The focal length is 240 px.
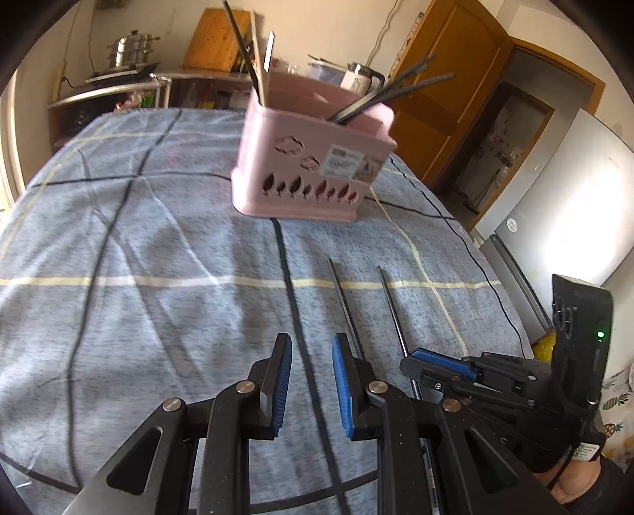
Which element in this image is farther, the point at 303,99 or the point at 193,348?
the point at 303,99

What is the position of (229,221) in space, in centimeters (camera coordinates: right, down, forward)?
(-7.8, -5.2, 21.3)

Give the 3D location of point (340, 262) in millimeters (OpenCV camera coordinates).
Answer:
(25, -14, 234)

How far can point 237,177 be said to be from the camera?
0.250 metres

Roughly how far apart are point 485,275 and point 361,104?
32.8 centimetres

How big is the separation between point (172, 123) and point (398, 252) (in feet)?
1.445

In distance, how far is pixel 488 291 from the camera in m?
0.309

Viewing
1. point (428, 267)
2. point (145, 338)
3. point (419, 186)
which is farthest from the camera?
point (419, 186)

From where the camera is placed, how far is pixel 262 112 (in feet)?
0.524

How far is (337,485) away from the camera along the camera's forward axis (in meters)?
0.110

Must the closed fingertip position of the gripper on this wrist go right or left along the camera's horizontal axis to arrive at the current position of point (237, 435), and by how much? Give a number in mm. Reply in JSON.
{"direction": "left", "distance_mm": 22}

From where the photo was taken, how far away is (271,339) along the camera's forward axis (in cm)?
16.1

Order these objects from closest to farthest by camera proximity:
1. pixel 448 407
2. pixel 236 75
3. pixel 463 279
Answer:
pixel 448 407 → pixel 463 279 → pixel 236 75

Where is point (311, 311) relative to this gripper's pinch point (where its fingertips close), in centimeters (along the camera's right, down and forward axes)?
(-0.2, -0.9, 5.6)

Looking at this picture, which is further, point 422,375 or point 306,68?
point 306,68

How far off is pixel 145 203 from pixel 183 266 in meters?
0.095

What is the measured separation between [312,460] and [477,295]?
0.307m

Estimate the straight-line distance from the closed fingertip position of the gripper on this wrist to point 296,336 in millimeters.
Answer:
41

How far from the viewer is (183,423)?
6.0 cm

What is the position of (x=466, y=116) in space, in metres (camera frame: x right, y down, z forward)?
(1.114, -1.173, 1.220)

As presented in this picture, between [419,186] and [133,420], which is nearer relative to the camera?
[133,420]

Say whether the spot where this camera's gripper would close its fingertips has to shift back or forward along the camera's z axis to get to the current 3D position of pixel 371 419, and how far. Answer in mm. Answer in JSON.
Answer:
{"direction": "back", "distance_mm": 65}

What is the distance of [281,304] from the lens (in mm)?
182

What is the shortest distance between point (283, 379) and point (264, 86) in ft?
0.726

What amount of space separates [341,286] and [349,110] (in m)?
0.161

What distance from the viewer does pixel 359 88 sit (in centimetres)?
94.8

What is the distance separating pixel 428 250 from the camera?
0.303 metres
